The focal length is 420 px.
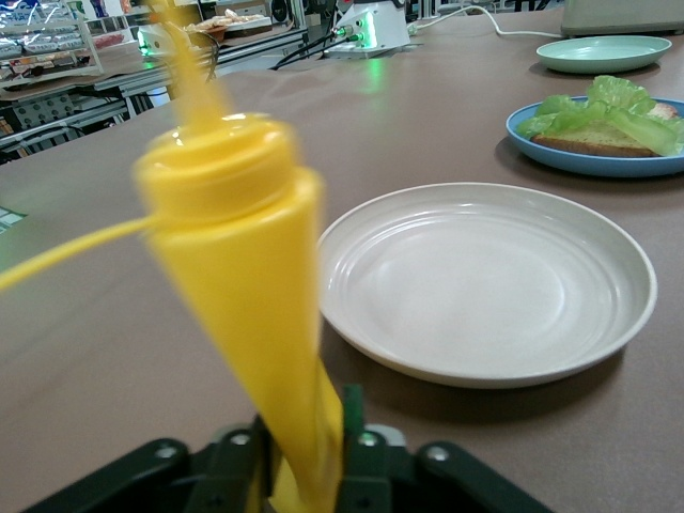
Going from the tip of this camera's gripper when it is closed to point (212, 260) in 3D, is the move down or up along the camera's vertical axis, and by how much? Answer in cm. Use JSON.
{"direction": "up", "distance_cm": 5.9}

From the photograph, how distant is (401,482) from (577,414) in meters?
0.120

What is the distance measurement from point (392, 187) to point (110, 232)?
0.864ft

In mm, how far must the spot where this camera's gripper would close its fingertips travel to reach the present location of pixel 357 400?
28

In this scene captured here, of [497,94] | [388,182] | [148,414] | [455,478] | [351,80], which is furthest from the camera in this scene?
[351,80]

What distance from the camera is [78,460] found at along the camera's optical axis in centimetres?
19.7

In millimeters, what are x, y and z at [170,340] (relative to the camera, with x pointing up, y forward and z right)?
(-52, 259, -109)

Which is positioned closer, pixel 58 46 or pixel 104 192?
pixel 104 192

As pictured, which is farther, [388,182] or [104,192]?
[104,192]

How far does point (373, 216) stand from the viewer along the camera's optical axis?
32.4 cm

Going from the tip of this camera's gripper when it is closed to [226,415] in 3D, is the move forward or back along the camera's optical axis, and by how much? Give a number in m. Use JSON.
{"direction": "forward", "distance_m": 0.044}

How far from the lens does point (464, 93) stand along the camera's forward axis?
64.3cm

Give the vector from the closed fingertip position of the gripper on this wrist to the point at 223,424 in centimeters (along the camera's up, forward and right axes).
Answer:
(-2.3, 4.0, -4.9)

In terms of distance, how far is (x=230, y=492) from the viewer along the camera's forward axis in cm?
9.0

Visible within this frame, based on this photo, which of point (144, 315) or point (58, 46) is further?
point (58, 46)

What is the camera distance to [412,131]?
0.523 meters

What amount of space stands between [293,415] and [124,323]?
0.706ft

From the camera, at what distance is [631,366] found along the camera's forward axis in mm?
202

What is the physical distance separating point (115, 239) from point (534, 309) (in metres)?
0.353

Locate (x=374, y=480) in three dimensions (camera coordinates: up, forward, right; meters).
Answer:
(-0.051, 0.094, 0.007)

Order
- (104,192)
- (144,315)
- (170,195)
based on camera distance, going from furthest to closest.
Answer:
(104,192)
(144,315)
(170,195)

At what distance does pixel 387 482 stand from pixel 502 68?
810 millimetres

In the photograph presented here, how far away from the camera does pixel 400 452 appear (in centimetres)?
11.9

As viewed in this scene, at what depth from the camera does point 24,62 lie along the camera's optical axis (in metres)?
1.192

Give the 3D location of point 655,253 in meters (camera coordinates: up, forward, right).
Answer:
(0.003, 0.272, 0.206)

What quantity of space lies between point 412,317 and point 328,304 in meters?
0.050

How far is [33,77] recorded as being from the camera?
47.85 inches
